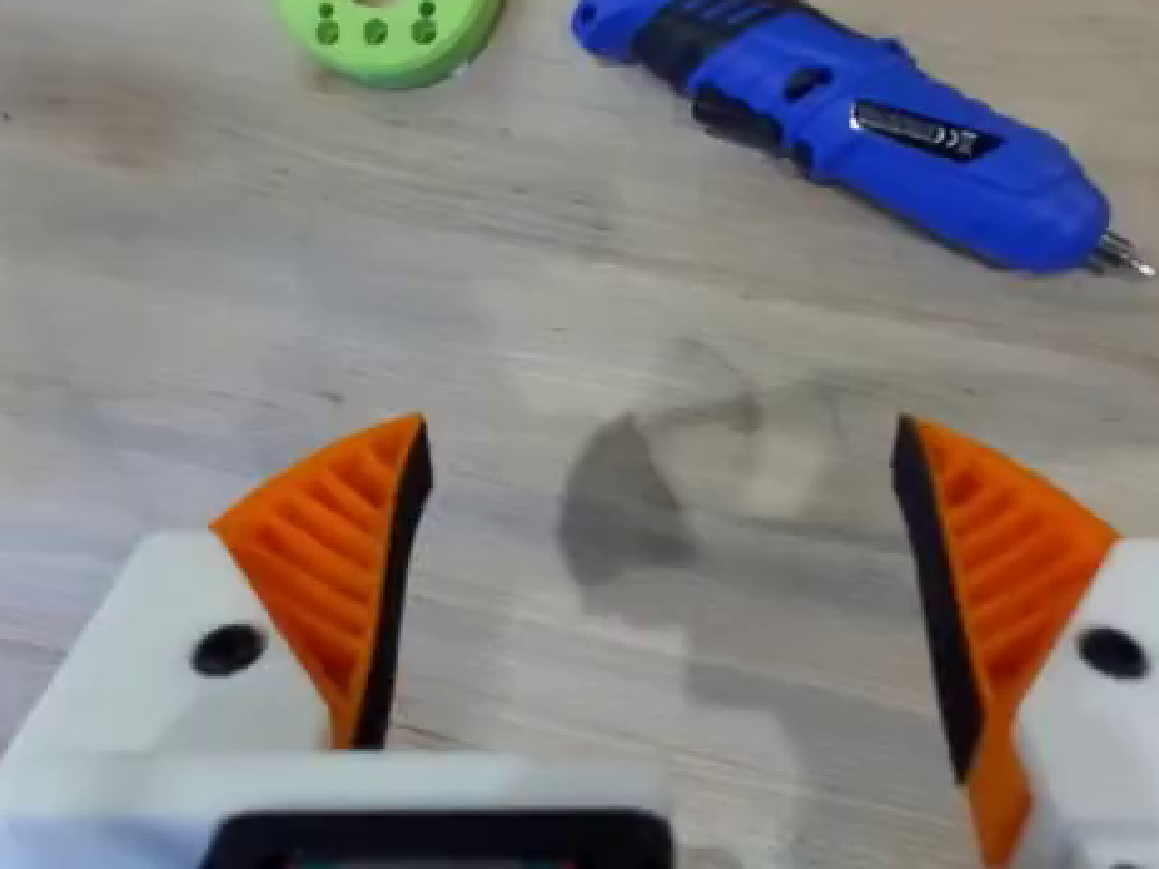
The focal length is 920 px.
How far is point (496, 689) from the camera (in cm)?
36.8
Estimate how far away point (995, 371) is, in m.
0.35
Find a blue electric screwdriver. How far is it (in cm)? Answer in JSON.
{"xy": [807, 88], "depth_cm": 32.0}
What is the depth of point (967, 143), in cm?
30.9
